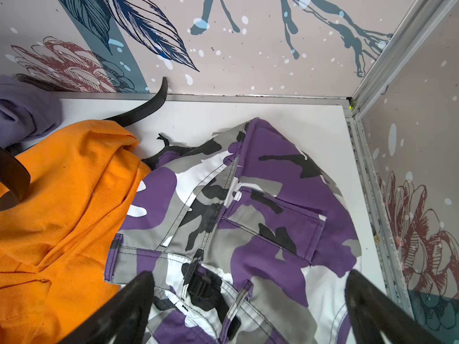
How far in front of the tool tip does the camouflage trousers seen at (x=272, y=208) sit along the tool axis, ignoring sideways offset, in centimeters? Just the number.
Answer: 16.6
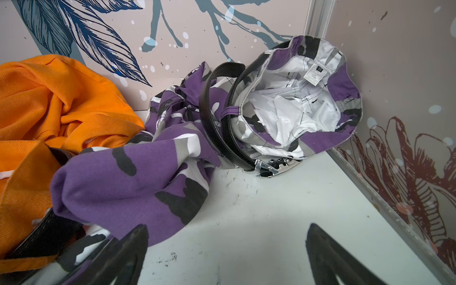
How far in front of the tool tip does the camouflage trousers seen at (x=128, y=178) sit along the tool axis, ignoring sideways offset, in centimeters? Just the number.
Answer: 4.8
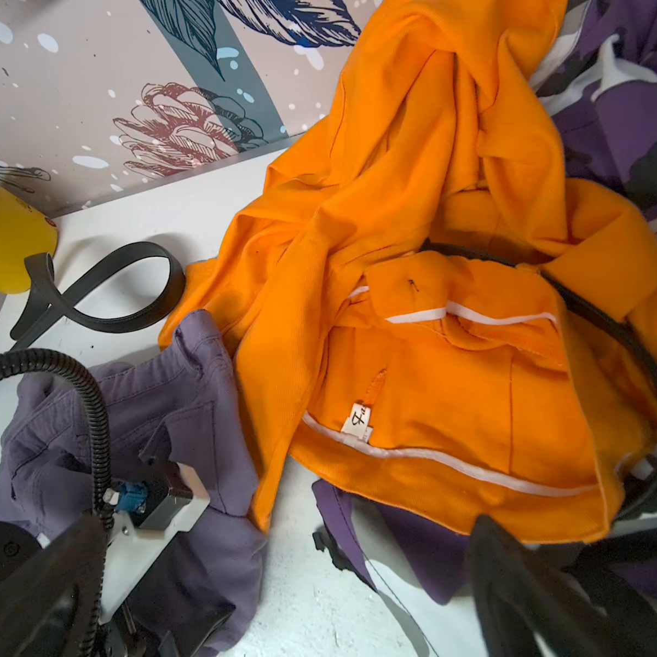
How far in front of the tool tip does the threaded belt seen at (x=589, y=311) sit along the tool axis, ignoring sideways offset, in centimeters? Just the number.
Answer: 13.8
